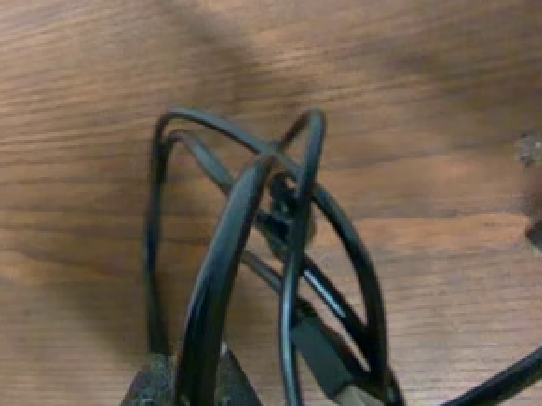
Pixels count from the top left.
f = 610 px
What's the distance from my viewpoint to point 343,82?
~31.3 centimeters

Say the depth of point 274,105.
~32.0 centimeters

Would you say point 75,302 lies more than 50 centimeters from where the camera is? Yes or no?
no

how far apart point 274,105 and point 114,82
~10.0 centimeters

